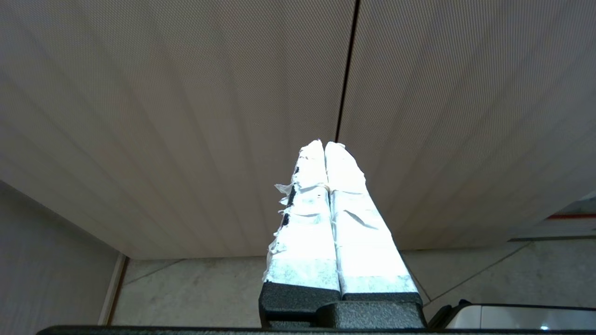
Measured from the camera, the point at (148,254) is 653 mm away.
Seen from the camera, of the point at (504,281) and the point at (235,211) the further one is the point at (504,281).
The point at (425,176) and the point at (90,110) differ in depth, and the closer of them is the point at (90,110).
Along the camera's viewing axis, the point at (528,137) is 340 mm out.
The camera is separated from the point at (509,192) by 458 mm.
